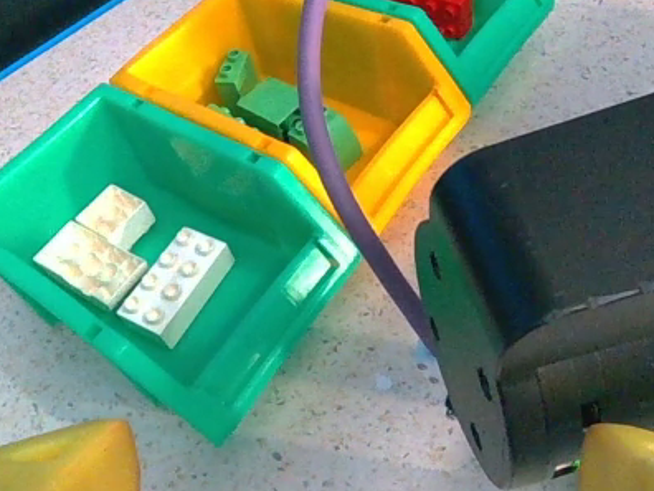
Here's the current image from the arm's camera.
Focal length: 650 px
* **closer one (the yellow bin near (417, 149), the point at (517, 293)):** The point at (517, 293)
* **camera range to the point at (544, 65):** 44 cm
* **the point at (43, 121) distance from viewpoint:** 50 cm
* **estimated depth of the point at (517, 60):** 45 cm
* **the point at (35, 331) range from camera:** 38 cm
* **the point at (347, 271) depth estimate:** 34 cm
